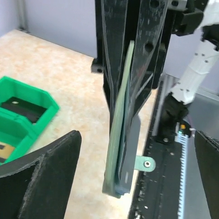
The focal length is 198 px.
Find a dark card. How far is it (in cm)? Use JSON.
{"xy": [23, 106], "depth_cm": 60.1}
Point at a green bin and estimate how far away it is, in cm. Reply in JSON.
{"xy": [48, 110], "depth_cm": 58.6}
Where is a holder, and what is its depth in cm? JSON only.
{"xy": [116, 137], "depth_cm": 14.8}
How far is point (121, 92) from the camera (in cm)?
15.5
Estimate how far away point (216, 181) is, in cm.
10.6
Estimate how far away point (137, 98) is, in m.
0.197
